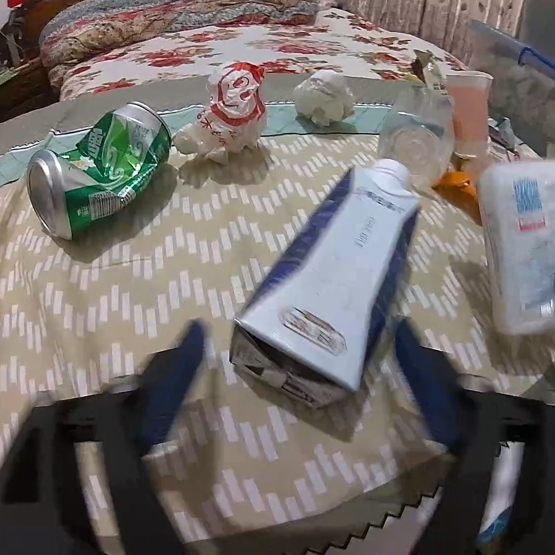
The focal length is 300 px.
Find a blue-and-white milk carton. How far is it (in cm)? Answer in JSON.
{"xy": [334, 272], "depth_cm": 11.1}
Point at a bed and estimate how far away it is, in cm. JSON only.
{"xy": [210, 29], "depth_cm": 101.6}
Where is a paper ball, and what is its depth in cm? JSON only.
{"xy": [324, 96], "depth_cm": 26.2}
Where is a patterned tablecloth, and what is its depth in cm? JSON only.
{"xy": [111, 292], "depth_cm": 14.4}
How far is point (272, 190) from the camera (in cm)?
21.7
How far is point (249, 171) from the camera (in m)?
0.23
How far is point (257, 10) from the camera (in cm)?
112.9
